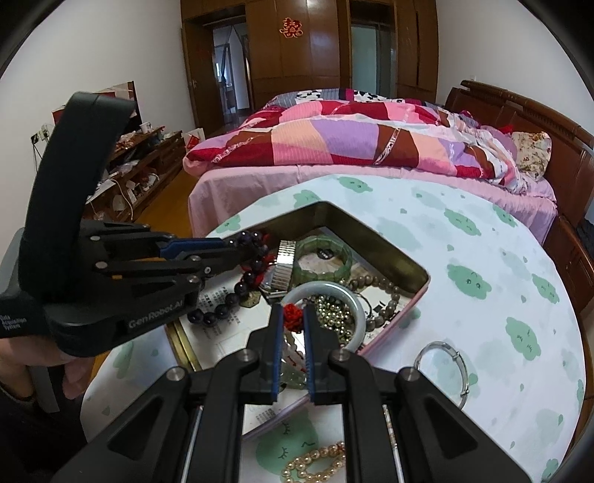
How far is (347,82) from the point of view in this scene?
222.4cm

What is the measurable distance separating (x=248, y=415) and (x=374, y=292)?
0.517ft

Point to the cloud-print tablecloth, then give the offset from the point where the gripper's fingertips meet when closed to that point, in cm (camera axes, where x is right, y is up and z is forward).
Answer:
(483,260), offset (25.6, 2.7, 9.2)

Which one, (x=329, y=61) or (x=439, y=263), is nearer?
(x=439, y=263)

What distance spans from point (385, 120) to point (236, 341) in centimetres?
107.4

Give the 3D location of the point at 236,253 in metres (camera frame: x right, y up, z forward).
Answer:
(-0.043, 0.000, 0.179)

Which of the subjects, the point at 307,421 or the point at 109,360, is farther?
the point at 109,360

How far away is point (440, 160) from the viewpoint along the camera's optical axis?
2.353ft

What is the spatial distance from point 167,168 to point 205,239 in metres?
2.13

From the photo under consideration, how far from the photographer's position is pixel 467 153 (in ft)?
2.42

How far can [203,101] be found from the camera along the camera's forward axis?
108.10 inches

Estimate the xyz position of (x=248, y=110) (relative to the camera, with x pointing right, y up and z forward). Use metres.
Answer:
(-0.826, 2.875, 3.878)

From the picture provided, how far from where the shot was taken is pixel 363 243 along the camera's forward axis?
0.23m

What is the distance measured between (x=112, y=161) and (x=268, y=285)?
5.866 ft

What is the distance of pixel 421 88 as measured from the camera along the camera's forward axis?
2.14 m

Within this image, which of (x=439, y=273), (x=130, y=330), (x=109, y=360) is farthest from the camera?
(x=439, y=273)

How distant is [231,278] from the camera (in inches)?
8.73

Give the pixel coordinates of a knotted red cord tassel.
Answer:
(292, 318)

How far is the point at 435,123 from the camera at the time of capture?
89.3 centimetres
